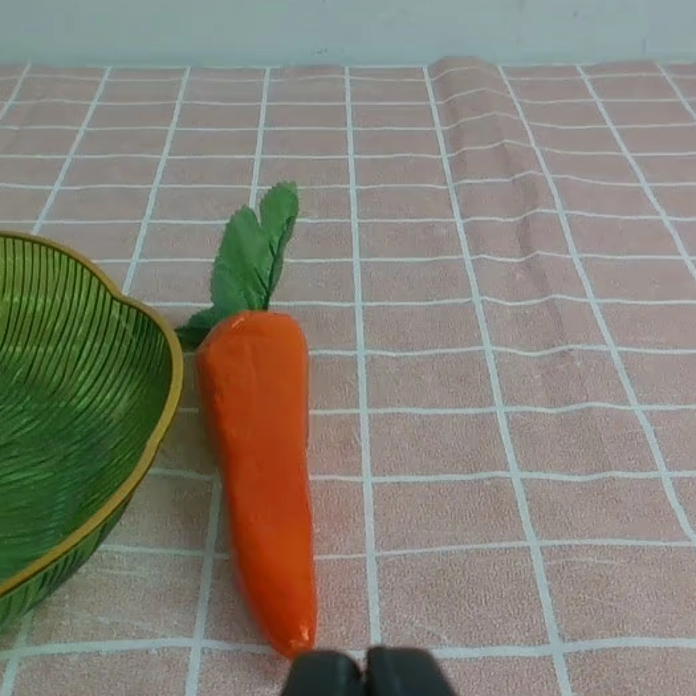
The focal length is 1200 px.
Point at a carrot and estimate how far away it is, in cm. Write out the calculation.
Pixel: (248, 341)
Endpoints: (207, 426), (307, 419)
Size in pixels = √((307 − 207)² + (426 − 419)²) = 100 px
Physical size ≈ 3.1 cm
Depth = focal length × physical size / size in pixels = 1200 × 3.1 / 100 = 37.2 cm
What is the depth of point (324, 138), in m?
0.622
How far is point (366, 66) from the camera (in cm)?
71.7
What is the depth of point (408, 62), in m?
0.727
